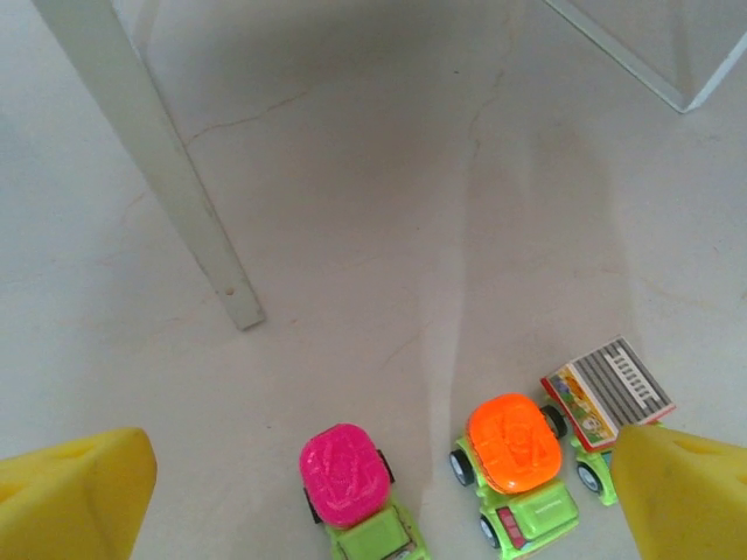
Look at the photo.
Seen from the wrist camera, is moving the pink-topped truck near (x=344, y=478) toward the orange-topped truck near (x=514, y=449) a move to the right or to the left?
Options: left | right
right
Horizontal direction for moving the pink-topped truck near (x=344, y=478) to the grey-topped truck near (x=607, y=397)? (left/right)
Options: right | left
right
With this view, which vertical direction should the gripper go to line up with the orange-topped truck near (x=514, y=449)?
Options: up | down
down
